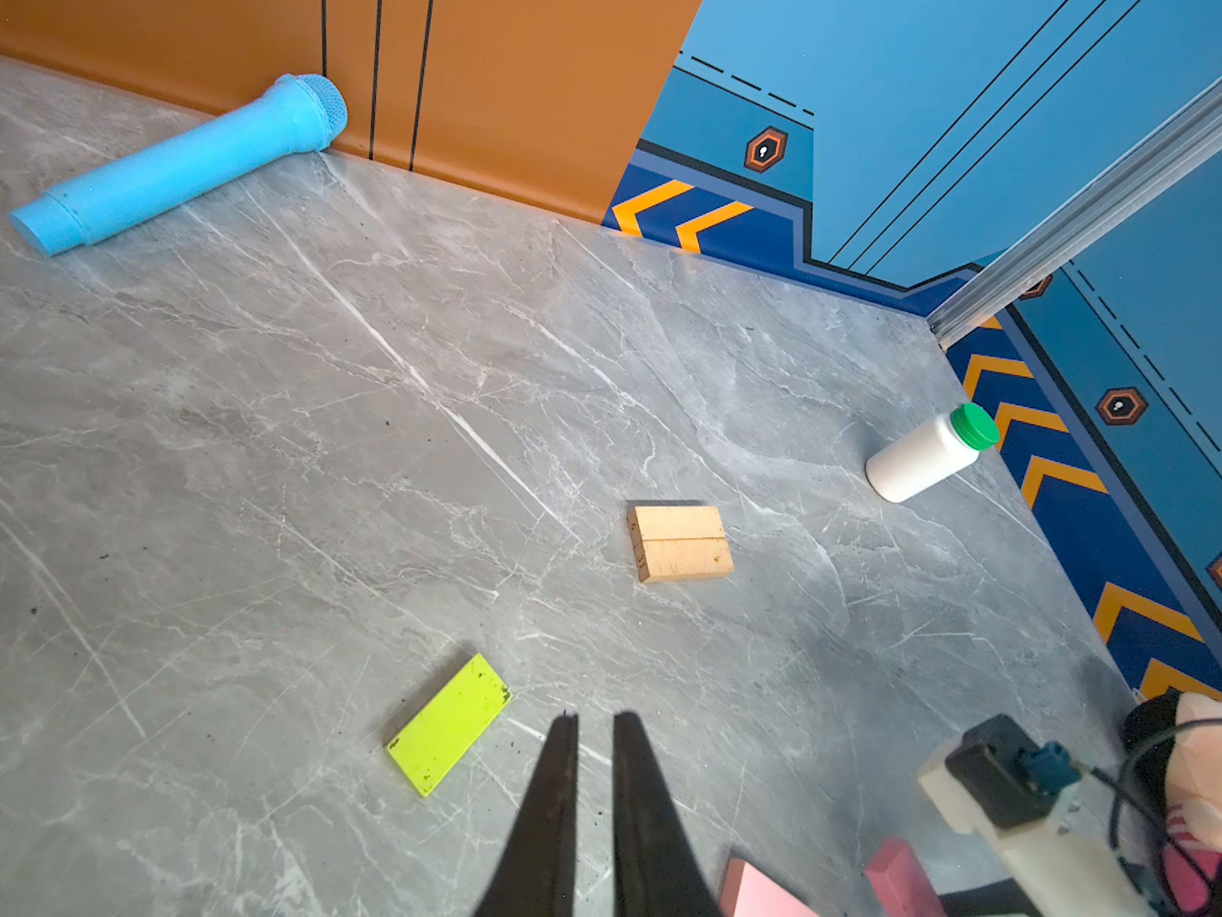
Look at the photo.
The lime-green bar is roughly 32 mm across.
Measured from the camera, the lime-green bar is 264 mm away.
